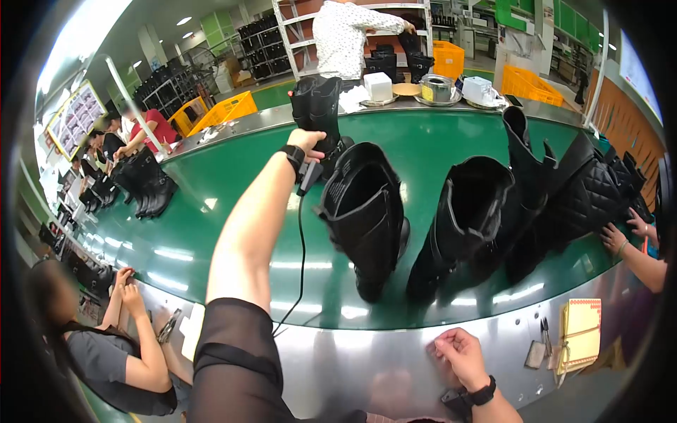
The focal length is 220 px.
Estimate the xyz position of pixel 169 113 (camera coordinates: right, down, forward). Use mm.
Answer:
(-2925, -1582, 2463)

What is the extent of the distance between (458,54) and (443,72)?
0.32 metres

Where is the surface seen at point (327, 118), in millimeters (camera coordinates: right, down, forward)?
(-40, -218, 491)

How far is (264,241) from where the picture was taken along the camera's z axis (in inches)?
10.46

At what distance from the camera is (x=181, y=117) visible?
2200 millimetres

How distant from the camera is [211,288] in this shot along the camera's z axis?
19.9 cm

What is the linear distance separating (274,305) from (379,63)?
1223 millimetres

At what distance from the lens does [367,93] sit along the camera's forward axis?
0.91 meters

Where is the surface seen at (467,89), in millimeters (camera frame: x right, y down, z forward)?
(590, -568, 795)

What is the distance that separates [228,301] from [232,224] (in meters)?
0.10

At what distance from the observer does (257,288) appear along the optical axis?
0.741 feet

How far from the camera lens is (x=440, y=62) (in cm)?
187.6

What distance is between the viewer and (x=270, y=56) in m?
3.76

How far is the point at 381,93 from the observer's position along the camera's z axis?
2.797 feet

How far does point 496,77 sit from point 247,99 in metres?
2.55

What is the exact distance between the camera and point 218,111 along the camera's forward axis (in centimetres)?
165.3
